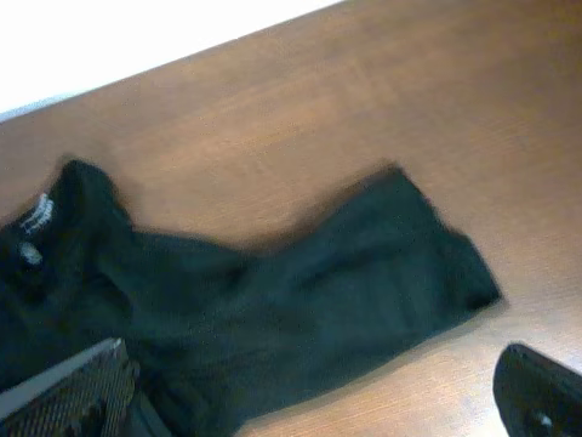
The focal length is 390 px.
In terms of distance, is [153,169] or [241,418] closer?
[241,418]

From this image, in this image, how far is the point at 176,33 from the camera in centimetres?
46.3

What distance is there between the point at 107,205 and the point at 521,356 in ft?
1.419

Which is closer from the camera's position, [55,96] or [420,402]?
[420,402]

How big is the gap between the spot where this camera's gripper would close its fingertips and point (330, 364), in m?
0.297

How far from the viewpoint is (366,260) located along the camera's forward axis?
39.0 centimetres

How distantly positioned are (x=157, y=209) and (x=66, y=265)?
106 mm

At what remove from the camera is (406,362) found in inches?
14.54

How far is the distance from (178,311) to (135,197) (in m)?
0.141

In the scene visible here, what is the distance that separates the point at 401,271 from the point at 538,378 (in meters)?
0.314

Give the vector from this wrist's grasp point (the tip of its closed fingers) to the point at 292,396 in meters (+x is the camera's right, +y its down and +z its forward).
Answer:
(-0.003, 0.131, 0.273)

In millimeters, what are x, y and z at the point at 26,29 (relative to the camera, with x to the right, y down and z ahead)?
(-266, -190, 407)

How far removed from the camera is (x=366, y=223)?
1.309 feet

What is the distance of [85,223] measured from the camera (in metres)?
0.427

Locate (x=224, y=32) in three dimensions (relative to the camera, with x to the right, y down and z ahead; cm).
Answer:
(-8.0, -22.7, 48.1)

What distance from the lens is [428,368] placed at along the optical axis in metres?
0.366

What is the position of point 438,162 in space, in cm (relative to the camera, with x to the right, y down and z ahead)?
(15.8, -6.0, 41.2)

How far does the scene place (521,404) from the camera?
0.082m

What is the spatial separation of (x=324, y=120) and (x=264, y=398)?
0.962 feet

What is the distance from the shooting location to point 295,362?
374 mm

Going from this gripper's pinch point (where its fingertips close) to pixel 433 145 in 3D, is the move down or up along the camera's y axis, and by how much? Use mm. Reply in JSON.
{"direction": "up", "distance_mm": 114}

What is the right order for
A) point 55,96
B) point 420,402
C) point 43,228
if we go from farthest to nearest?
1. point 55,96
2. point 43,228
3. point 420,402

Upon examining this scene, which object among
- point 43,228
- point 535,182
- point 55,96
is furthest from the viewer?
point 55,96

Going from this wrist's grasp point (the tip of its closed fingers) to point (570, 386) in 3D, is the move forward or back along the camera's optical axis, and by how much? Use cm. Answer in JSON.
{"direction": "back", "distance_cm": 2.7}

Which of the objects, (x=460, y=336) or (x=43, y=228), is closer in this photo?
(x=460, y=336)

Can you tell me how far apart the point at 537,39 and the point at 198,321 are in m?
0.483

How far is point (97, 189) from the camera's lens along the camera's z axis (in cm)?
43.7
